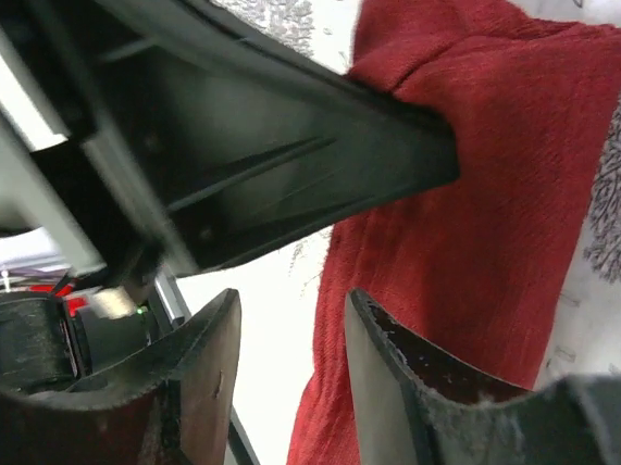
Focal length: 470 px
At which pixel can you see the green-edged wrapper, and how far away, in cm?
green-edged wrapper not visible
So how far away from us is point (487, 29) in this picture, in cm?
~10.2 cm
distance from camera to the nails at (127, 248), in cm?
not in this picture
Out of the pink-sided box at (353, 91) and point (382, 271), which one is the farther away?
no pink-sided box in this image
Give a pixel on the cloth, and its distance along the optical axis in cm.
(482, 189), 11.5 cm
